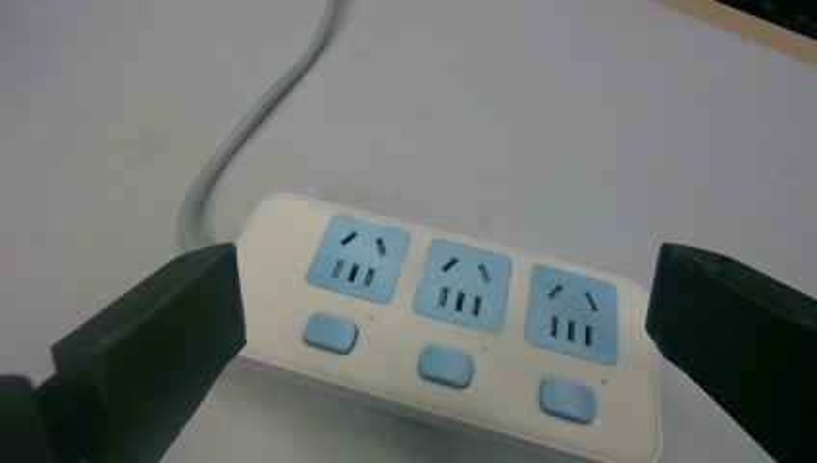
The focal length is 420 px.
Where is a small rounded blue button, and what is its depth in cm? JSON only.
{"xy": [444, 365], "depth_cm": 14.5}
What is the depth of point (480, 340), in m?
0.152
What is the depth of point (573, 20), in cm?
32.9
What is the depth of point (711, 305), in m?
0.075
